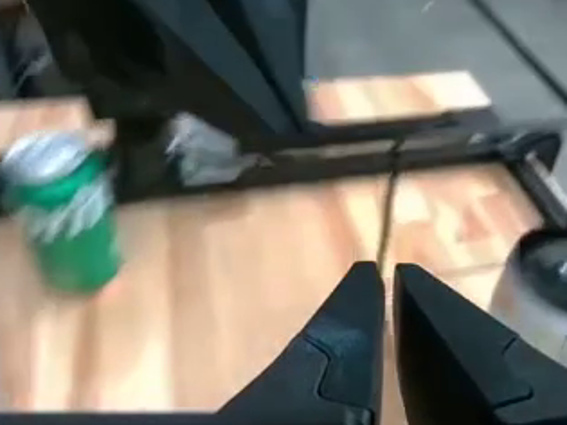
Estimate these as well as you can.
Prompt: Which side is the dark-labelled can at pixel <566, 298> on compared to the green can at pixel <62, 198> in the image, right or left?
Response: Right

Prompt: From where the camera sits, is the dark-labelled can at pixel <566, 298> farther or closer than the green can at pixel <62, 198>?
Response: Closer

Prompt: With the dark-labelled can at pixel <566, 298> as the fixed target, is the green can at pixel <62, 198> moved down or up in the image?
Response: Down

